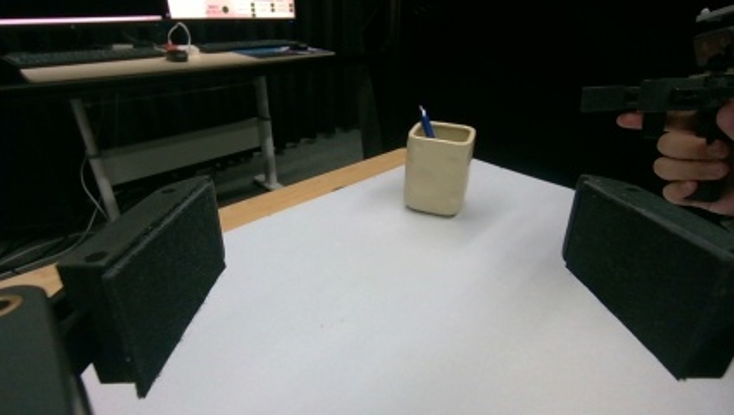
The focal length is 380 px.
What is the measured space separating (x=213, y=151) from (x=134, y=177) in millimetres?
345

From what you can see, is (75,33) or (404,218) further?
(75,33)

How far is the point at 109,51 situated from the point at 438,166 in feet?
4.43

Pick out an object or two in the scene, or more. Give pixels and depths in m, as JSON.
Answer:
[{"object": "cup", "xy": [440, 166], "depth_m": 0.475}]

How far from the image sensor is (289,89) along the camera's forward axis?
235.6 cm

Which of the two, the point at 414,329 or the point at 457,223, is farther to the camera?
the point at 457,223

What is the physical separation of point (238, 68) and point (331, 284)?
3.292 feet

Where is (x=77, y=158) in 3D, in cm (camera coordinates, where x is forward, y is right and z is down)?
(146.8, -114.3, -19.6)

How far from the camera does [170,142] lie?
5.165 feet

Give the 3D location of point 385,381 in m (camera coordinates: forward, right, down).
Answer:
(0.287, 0.014, 0.133)

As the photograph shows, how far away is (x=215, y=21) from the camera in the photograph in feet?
5.11

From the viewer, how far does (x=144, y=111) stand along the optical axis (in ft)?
5.82

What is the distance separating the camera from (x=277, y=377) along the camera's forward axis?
0.945 feet

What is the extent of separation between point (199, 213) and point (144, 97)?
2016 millimetres

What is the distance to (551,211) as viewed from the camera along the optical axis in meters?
0.53

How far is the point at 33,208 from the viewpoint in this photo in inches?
54.35

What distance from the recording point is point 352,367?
298 millimetres

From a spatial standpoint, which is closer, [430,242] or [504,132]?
[430,242]
